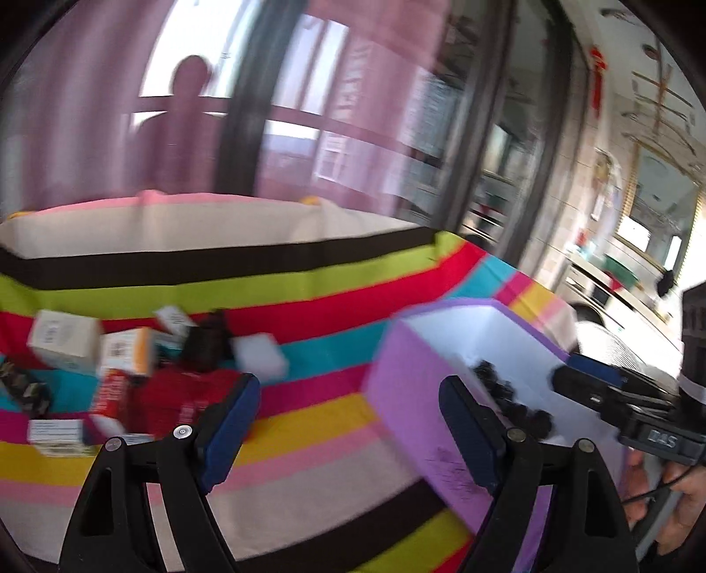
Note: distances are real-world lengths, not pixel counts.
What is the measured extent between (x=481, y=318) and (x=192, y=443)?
407 millimetres

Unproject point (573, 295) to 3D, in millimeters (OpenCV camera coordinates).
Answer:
(1343, -44, 1225)

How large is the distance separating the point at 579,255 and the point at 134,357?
6.261 ft

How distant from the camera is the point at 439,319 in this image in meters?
0.313

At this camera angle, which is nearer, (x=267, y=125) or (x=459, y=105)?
(x=267, y=125)

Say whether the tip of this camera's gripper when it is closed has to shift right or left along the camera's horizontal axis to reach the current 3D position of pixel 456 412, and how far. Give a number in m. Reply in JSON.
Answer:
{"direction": "right", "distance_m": 0.040}

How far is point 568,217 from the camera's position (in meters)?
1.097

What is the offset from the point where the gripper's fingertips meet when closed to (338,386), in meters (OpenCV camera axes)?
(-0.012, 0.062, 0.176)

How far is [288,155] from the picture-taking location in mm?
374

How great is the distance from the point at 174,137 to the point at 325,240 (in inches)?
11.24

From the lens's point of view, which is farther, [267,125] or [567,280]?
[567,280]

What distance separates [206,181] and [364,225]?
9.88 inches

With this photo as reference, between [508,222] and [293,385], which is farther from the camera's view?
[508,222]

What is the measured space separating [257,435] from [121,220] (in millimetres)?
296

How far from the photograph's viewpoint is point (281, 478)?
0.621 feet

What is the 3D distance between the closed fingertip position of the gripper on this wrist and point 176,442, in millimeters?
86

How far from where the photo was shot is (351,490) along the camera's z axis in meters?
0.193

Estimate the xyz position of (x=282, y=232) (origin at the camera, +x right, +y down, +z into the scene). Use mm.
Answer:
(-92, -98, 361)

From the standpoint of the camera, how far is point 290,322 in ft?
1.208

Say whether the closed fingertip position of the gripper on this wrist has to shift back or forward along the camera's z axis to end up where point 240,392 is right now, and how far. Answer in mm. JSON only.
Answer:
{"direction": "back", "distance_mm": 38}

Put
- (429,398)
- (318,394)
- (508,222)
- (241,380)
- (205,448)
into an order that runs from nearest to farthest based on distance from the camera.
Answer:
(205,448)
(241,380)
(429,398)
(318,394)
(508,222)

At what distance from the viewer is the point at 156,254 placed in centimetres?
27.5

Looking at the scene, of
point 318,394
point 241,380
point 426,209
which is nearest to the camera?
point 241,380

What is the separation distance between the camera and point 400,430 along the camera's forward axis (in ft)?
0.816

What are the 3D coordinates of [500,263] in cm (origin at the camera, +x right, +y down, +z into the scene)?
(27.2, -7.1, 43.4)

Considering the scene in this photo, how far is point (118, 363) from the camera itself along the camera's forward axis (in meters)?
0.194

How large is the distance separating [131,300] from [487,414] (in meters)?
0.373
